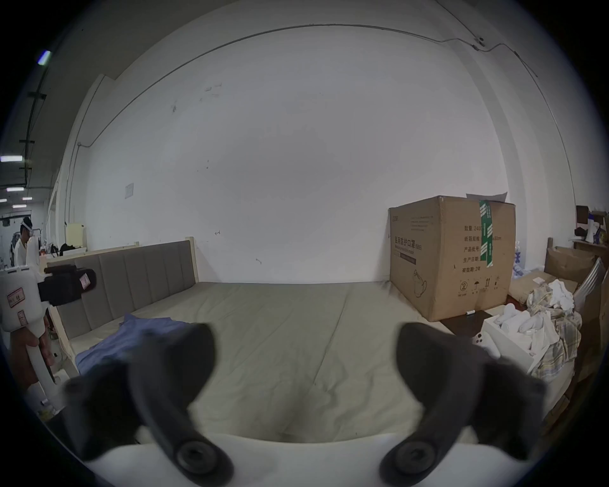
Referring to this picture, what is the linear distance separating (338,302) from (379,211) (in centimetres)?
67.4

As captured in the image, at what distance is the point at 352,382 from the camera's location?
0.360m

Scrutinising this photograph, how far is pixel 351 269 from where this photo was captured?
1200mm

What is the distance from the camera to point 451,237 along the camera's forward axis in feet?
1.735

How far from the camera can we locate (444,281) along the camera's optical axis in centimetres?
54.9

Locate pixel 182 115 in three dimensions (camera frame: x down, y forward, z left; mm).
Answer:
(-1307, 1244, 1240)

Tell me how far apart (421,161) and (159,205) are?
229.5 cm

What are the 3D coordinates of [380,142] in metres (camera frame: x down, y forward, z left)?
(-0.724, 1.079, -0.539)

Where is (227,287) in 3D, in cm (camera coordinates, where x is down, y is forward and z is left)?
(31.1, 118.9, 54.6)

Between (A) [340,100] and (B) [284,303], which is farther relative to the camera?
(A) [340,100]

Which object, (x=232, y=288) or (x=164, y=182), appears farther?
(x=164, y=182)

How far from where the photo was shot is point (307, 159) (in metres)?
1.162

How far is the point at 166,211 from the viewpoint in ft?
4.413

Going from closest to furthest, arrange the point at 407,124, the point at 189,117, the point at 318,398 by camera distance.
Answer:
the point at 318,398
the point at 407,124
the point at 189,117

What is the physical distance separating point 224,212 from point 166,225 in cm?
69.6

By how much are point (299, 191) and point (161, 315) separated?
1.125 metres

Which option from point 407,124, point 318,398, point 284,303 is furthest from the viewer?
point 407,124

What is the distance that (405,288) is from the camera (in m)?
0.871

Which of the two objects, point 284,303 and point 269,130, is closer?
point 284,303

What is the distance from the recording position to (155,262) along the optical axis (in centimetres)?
90.6

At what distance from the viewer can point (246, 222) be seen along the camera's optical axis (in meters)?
1.262

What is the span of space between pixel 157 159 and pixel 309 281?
192.7 cm

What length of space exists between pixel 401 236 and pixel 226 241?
3.956 feet
